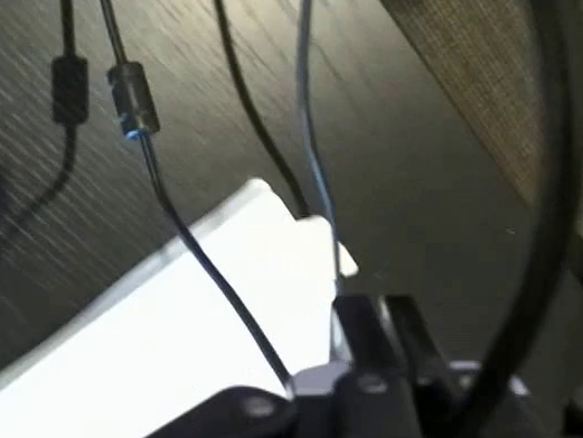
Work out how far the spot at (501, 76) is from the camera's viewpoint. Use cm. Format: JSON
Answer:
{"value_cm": 122}
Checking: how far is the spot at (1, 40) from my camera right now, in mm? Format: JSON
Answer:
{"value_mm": 309}
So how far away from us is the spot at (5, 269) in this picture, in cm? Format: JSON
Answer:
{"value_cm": 33}
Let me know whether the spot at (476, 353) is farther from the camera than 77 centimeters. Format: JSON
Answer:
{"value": false}
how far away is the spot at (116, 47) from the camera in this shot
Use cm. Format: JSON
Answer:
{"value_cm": 32}
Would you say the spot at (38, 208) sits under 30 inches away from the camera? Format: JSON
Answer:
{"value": true}
